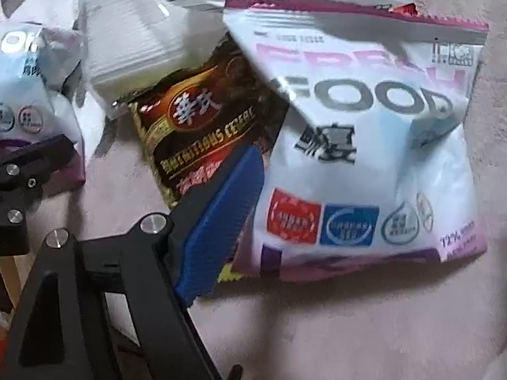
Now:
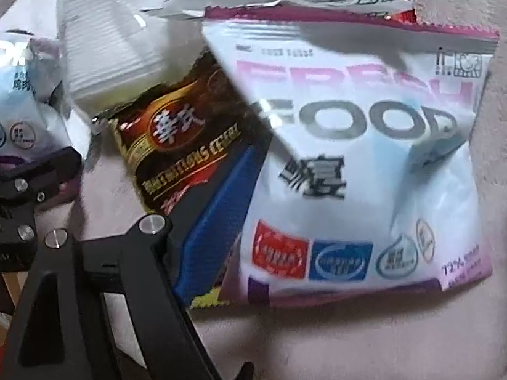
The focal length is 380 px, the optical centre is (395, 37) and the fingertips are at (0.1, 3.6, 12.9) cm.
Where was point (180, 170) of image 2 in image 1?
[196, 151]
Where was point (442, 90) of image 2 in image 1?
[438, 76]
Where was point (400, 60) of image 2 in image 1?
[401, 49]
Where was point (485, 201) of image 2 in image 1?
[480, 181]
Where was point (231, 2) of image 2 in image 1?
out of view
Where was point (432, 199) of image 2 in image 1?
[430, 176]
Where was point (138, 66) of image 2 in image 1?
[160, 52]
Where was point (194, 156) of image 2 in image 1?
[210, 138]
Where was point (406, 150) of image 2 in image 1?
[408, 124]
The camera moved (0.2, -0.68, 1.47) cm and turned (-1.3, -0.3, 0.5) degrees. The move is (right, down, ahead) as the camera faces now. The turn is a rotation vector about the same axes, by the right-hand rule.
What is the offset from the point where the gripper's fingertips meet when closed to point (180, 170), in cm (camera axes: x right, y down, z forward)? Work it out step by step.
Match in image 1: (196, 151)
Lens distortion: too large to triangulate
Depth by eye ~ 12.3 cm
Right of the camera ~ -8.3 cm
Down from the camera ~ 5.1 cm
Offset = (right, down, depth) - fingertips = (-8.3, 5.1, 12.3) - (0.1, 3.6, 12.9) = (-8.4, 1.5, -0.6) cm
Would closing now pinch that exact spot? no
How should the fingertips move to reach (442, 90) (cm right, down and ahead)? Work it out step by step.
Match in image 1: (438, 76)
Lens distortion: small
Corrected for the turn = (438, 76) rotated by (1.3, 0.3, -0.5) degrees = (440, 67)
Disparity in y = 67 - 90 = -23 px
Pixels from centre = 67 - 37 = 30 px
Depth = (focal length * move down - pixels from centre * move ahead) / disparity = (380 * (-0.68) - 30 * 1.47) / (-23) = (-258.4 - 44.1) / (-23) = -302.5 / (-23) = 13.2 cm
Right of the camera = (x - centre x) * depth / focal length = (442 - 395) * 13.2 / 380 = 1.6 cm
Down from the camera = (y - centre y) * depth / focal length = (90 - 37) * 13.2 / 380 = 1.8 cm
Offset = (right, down, depth) - fingertips = (1.6, 1.8, 13.2) - (0.1, 3.6, 12.9) = (1.5, -1.8, 0.3) cm
Would closing now pinch that exact spot? maybe
